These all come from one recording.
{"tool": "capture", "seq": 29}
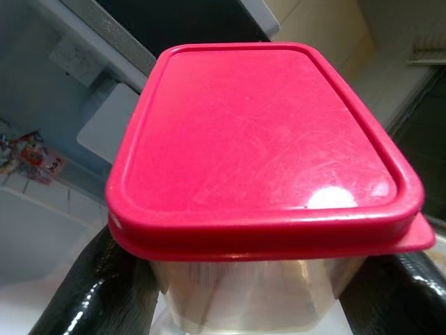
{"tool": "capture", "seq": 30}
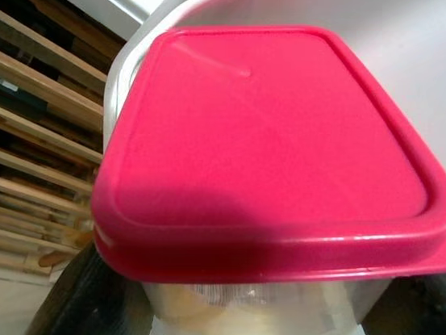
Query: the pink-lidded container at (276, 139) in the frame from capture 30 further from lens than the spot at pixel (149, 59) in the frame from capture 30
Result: no
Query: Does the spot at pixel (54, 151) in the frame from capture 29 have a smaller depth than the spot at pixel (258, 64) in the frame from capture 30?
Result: no
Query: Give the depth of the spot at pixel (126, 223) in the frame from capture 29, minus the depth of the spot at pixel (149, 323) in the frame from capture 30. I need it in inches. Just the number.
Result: -1.2
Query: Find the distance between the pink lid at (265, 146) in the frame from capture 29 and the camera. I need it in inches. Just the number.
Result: 2.4
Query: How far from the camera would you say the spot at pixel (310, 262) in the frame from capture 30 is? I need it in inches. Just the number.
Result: 2.1
